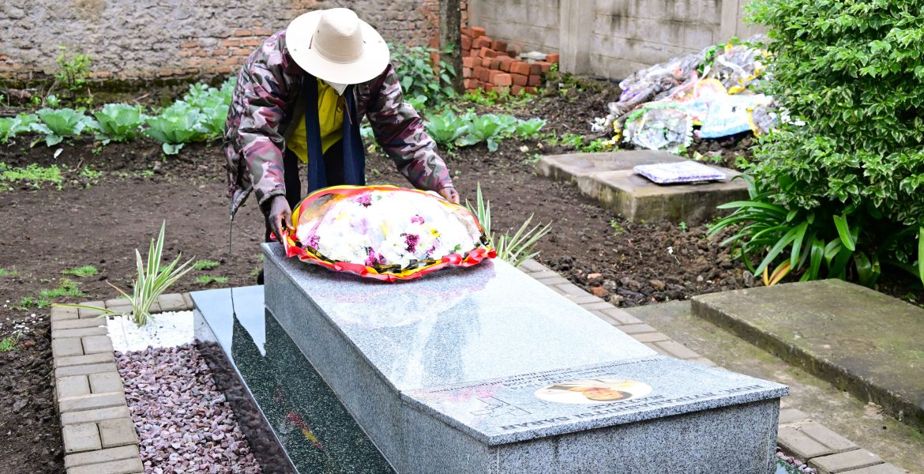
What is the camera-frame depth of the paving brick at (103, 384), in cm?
383.6
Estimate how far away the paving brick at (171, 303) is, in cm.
476.0
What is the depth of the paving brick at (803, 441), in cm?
323.8
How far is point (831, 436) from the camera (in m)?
3.31
